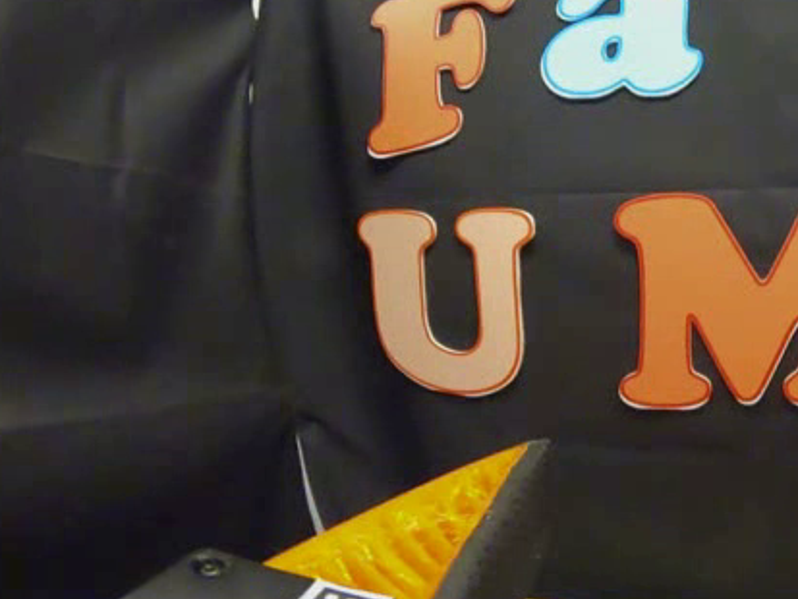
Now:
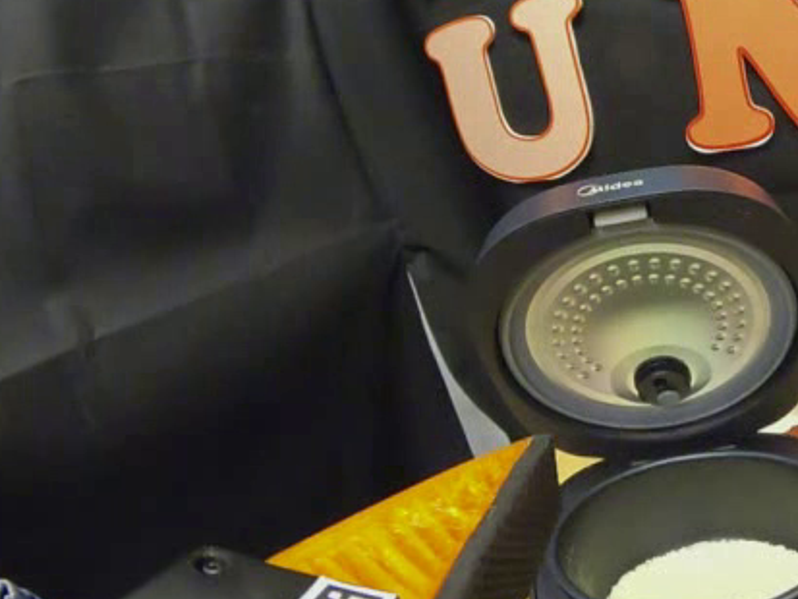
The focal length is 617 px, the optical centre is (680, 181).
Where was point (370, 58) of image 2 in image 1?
[298, 214]
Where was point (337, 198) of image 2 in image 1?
[233, 352]
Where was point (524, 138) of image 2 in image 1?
[447, 349]
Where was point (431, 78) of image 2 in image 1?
[359, 260]
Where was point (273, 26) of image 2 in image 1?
[209, 152]
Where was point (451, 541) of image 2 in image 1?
on the gripper
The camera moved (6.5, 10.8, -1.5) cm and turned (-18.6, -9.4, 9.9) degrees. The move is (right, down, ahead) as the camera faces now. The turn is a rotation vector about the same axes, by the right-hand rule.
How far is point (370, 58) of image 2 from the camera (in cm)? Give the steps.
In image 1: (298, 214)
Lens distortion: too large to triangulate
Depth ~ 101.9 cm
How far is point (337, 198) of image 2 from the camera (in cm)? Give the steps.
In image 1: (233, 352)
Lens distortion: too large to triangulate
Depth ~ 97.6 cm
